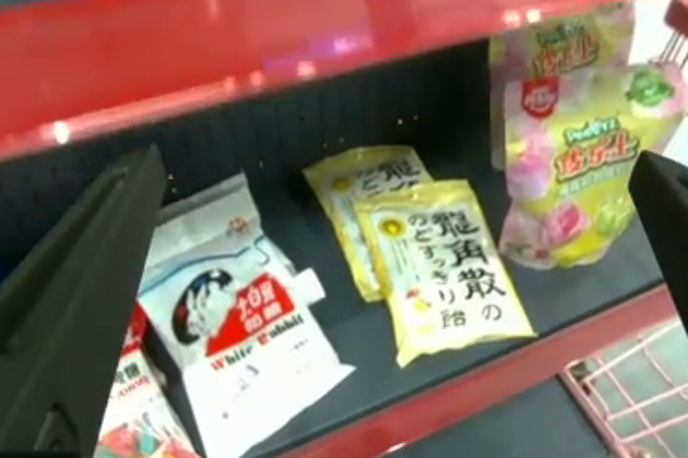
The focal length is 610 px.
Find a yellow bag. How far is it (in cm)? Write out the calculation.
Location: (448, 265)
Opposite edges: (381, 285), (499, 253)
Apparent span = sqrt((499 - 381)**2 + (285 - 253)**2) = 122 px
Physical span ~ 12.5 cm
Depth = focal length * physical span / apparent span = 610 * 12.5 / 122 = 62.5 cm
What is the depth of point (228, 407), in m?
0.495
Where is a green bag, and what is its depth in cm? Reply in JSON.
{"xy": [563, 132], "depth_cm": 53.3}
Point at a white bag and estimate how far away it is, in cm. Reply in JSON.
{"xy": [235, 324], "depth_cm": 52.4}
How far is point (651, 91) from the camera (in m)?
0.536
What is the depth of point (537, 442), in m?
0.893
